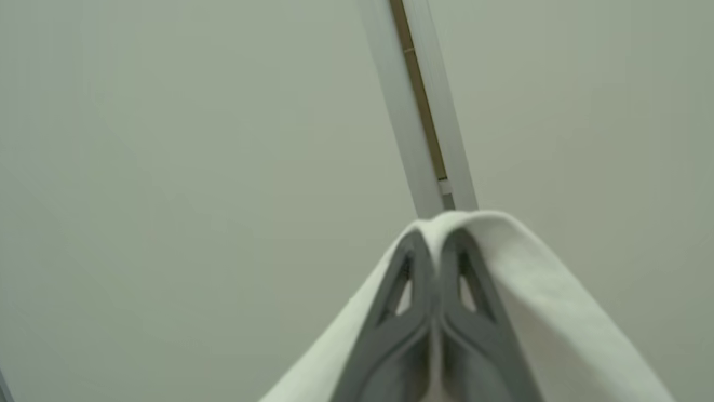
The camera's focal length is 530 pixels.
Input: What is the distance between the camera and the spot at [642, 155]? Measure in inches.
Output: roughly 18 in
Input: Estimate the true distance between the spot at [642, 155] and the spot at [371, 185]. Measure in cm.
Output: roughly 27 cm
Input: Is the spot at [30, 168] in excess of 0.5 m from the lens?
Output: yes
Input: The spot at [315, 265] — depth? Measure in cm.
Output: roughly 60 cm
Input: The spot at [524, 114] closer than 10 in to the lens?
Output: no
